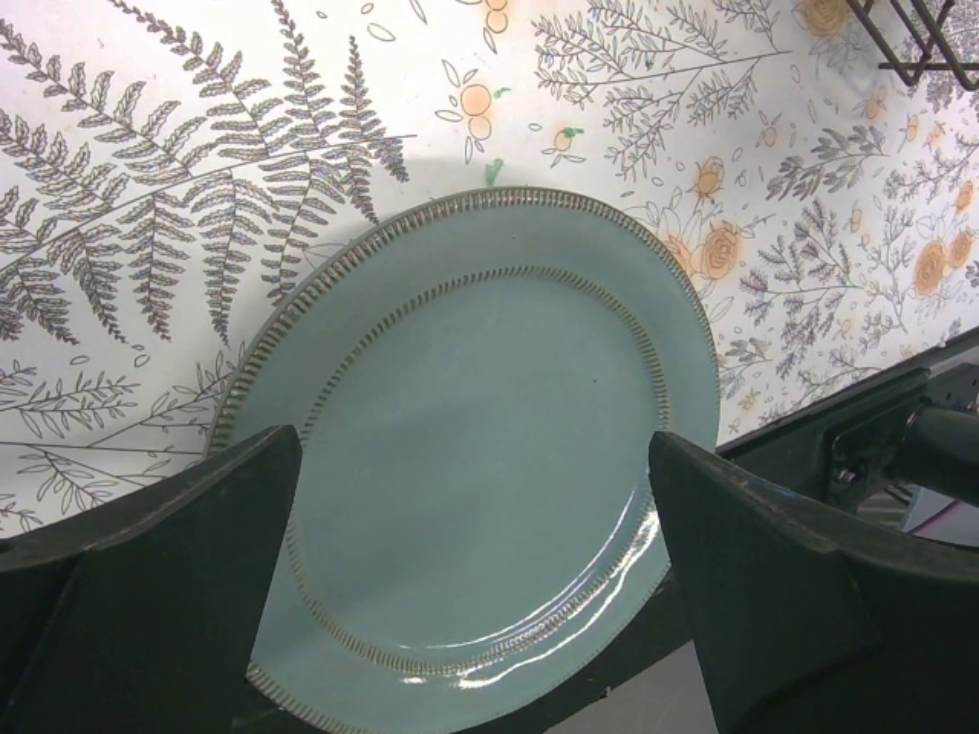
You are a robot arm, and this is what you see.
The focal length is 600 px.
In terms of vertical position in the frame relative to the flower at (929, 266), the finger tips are further down.
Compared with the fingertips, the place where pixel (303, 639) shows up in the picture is lower.
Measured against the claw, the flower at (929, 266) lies right.
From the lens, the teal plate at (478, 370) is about 22 centimeters away.
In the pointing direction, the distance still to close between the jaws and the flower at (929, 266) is 24 centimeters.
